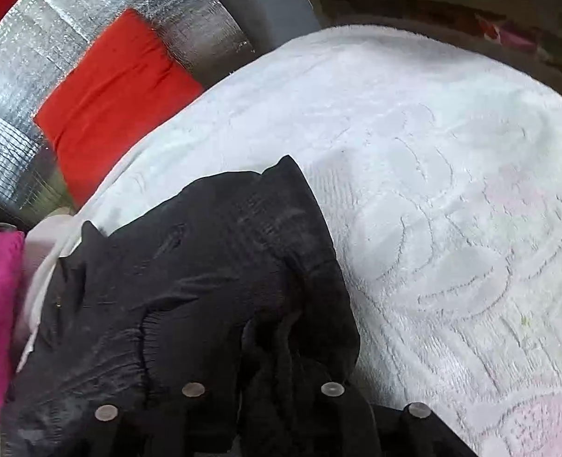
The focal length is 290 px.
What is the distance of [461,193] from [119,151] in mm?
575

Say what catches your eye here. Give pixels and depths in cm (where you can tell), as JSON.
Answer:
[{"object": "red cushion", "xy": [114, 91], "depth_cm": 49.7}, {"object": "silver headboard", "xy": [77, 26]}, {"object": "jacket", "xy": [179, 268]}, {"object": "bed cover", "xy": [462, 193], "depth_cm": 13.6}]

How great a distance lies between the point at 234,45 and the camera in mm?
637

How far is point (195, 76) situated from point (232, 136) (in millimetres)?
519

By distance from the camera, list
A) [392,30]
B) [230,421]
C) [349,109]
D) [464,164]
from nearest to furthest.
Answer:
[230,421]
[464,164]
[349,109]
[392,30]

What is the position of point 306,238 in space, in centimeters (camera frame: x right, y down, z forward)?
(1.1, 0.4, 12.8)

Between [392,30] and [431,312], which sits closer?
[431,312]

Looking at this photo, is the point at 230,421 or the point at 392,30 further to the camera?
the point at 392,30

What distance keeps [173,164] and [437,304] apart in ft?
0.994

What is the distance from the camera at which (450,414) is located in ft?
0.273

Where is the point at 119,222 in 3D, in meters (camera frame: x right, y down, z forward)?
(-0.192, -0.012, 0.305)

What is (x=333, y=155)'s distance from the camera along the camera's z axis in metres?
0.198

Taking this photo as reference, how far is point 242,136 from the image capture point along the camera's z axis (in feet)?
0.883

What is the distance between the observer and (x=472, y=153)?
14.3 cm

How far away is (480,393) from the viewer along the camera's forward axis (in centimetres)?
8.2

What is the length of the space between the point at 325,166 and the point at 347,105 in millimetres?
67

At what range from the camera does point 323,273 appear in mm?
120

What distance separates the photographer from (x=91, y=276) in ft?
0.730
